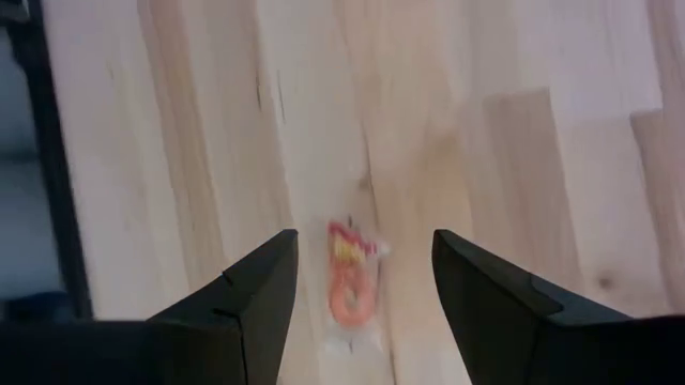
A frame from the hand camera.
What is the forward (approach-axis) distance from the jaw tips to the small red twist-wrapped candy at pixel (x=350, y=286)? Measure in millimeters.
47 mm.
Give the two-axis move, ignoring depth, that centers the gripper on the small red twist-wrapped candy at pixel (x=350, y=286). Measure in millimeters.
6 mm to the left, 48 mm down.
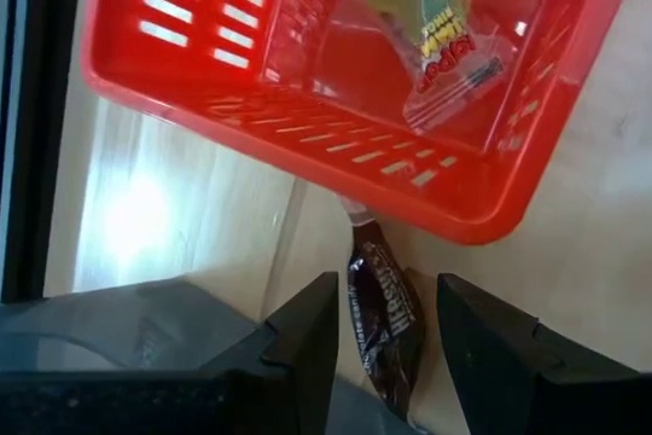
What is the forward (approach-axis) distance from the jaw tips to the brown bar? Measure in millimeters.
6 mm.
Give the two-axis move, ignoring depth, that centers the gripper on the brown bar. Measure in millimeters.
1 mm to the left, 17 mm down.
